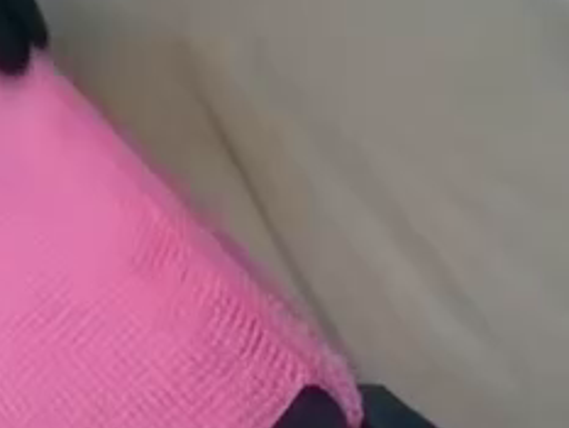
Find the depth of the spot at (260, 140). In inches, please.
6.3
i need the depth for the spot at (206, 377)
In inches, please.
5.2
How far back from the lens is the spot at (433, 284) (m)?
0.133
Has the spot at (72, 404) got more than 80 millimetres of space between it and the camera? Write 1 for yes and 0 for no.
1
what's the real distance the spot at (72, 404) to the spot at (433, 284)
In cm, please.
6.7
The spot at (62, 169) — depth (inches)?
6.3
